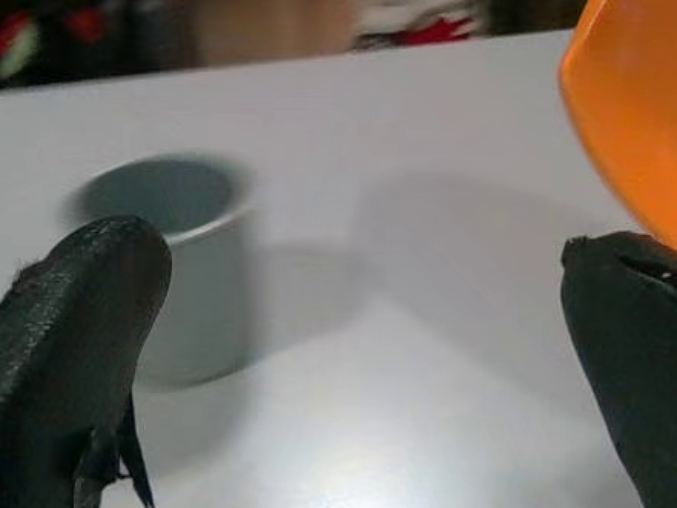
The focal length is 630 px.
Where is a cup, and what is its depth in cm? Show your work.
Location: (217, 349)
Opposite edges: (151, 158), (224, 375)
Size in the image = sqrt((224 - 151)**2 + (375 - 158)**2) = 229 px
Physical size ~ 10.5 cm
Distance = focal length * physical size / size in the image = 630 * 10.5 / 229 = 28.9 cm
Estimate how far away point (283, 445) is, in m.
0.245
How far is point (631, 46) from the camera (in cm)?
23.5
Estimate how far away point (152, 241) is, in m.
0.099
